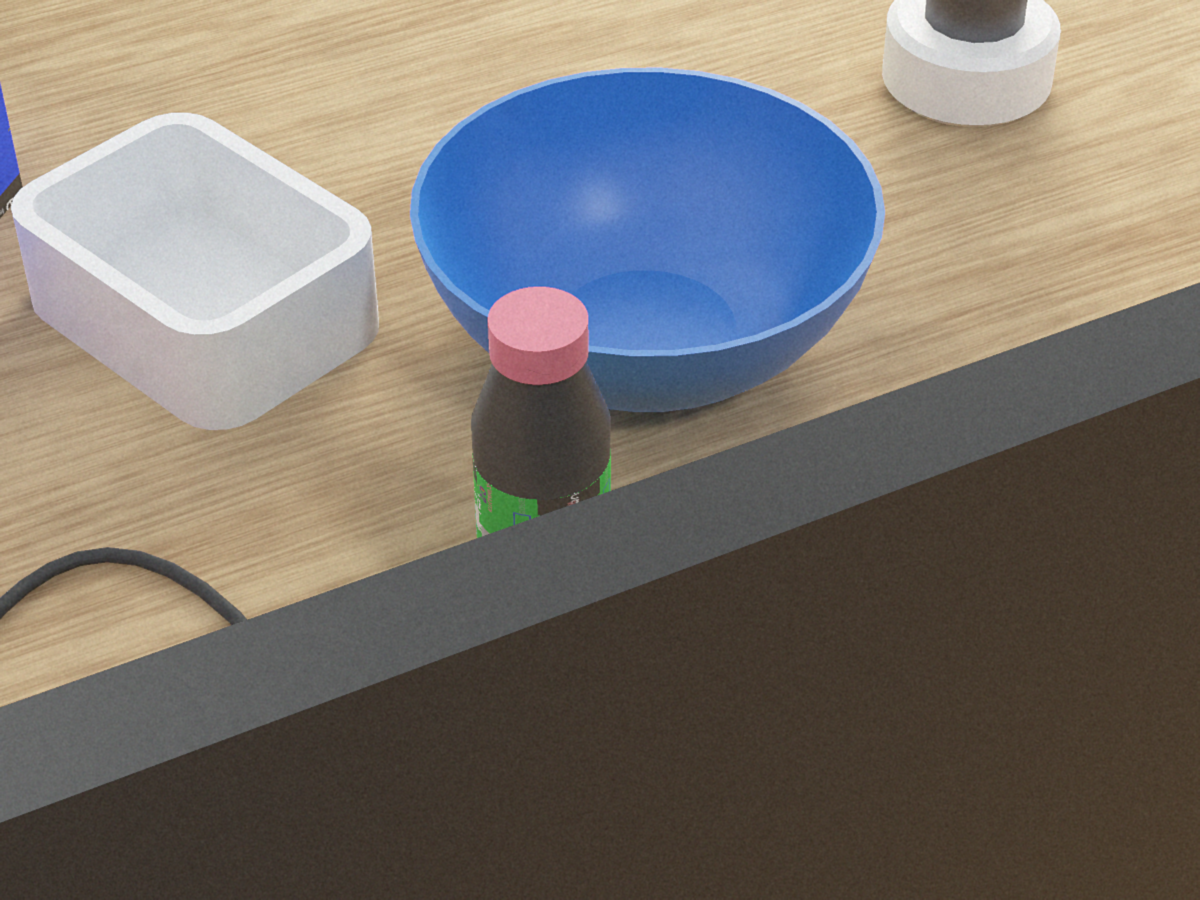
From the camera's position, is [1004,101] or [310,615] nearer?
[310,615]

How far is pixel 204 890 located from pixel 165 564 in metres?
0.47

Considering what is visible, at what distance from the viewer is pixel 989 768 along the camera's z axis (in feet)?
1.41

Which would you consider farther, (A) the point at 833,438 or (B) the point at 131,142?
(B) the point at 131,142

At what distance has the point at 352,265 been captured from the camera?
863mm

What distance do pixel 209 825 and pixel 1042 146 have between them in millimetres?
720

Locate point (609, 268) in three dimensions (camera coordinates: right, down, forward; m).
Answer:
(0.004, -0.072, 0.921)

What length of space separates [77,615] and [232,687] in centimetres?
47.6

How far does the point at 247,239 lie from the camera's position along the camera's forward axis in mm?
937

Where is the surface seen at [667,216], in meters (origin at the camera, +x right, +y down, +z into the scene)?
(0.027, -0.093, 0.929)

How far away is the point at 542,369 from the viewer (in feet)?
2.26

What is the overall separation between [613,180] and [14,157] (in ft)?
0.81

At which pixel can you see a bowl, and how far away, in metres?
(655, 225), 0.929 metres

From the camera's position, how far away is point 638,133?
3.037ft

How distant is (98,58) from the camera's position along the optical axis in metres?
1.04

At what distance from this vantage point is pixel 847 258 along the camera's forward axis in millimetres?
871

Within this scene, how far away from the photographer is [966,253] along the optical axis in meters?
0.94

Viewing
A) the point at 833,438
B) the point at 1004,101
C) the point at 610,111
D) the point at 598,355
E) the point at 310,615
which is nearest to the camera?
the point at 310,615
